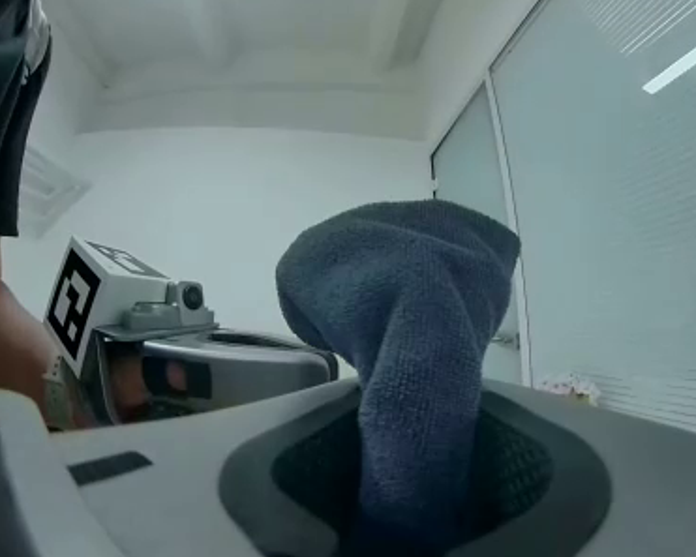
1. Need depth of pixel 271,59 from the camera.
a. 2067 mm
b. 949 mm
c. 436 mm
a. 2067 mm
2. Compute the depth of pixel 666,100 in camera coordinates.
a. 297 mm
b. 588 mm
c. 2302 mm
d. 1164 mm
a. 297 mm
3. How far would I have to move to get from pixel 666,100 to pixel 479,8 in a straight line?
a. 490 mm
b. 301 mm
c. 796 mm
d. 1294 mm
d. 1294 mm
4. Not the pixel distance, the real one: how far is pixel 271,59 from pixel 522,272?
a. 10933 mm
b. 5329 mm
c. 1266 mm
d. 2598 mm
d. 2598 mm
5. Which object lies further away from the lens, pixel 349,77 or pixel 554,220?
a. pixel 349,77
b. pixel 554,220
a. pixel 349,77
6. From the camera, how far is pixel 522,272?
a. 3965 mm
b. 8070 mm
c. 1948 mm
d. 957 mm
d. 957 mm
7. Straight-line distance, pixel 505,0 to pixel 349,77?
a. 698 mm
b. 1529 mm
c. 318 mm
b. 1529 mm
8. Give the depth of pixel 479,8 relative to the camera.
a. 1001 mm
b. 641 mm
a. 1001 mm
